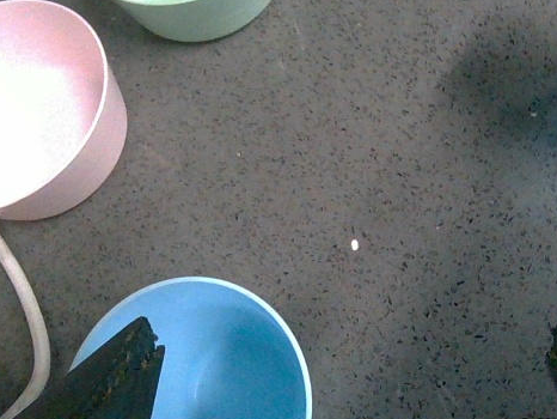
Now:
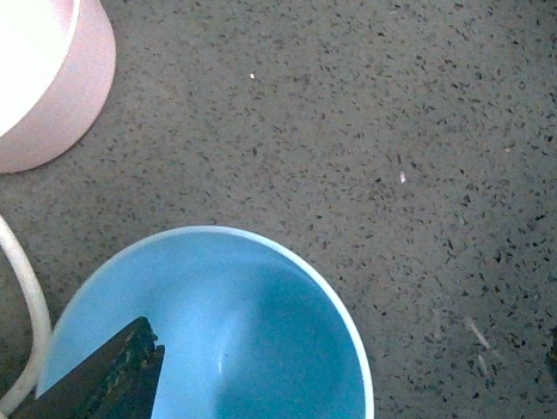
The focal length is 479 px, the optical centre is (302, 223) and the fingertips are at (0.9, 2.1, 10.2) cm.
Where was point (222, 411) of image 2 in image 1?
out of view
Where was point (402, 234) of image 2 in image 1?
[352, 290]
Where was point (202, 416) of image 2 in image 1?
out of view
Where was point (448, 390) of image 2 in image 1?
out of view
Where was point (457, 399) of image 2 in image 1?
out of view
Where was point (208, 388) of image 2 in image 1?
[184, 411]
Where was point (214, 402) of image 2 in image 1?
out of view
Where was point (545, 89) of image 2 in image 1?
[468, 181]
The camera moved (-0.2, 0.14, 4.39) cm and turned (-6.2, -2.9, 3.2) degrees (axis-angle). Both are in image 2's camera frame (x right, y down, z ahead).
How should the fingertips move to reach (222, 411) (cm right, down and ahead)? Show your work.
Match in image 1: out of view, so can't triangulate
Depth by eye ≈ 17.7 cm
Right of the camera = (x - centre x) × depth / focal length = (222 - 302) × 17.7 / 479 = -3.0 cm
Down from the camera = (y - centre y) × depth / focal length = (411 - 223) × 17.7 / 479 = 6.9 cm
From the fingertips = (right, down, depth) - fingertips = (-3.0, 6.9, 17.7) - (0.9, 2.1, 10.2) = (-3.9, 4.8, 7.5) cm
Would closing now pinch that exact spot? no
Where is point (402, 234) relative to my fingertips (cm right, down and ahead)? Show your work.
Match in image 1: (352, 290)
Lens distortion: small
Without the rotation = (352, 290) rotated by (6.2, 2.9, -3.2) degrees = (378, 234)
Disparity in x = 378 - 402 = -24 px
Pixels from centre = 378 - 302 = 76 px
Depth = (focal length × move right - pixels from centre × move ahead) / disparity = (479 × (-0.2) - 76 × 4.39) / (-24) = (-95.8 - 333.64) / (-24) = -429.44 / (-24) = 17.9 cm
Right of the camera = (x - centre x) × depth / focal length = (402 - 302) × 17.9 / 479 = 3.7 cm
Down from the camera = (y - centre y) × depth / focal length = (234 - 223) × 17.9 / 479 = 0.4 cm
From the fingertips = (right, down, depth) - fingertips = (3.7, 0.4, 17.9) - (0.9, 2.1, 10.2) = (2.8, -1.7, 7.7) cm
Would closing now pinch that exact spot? no
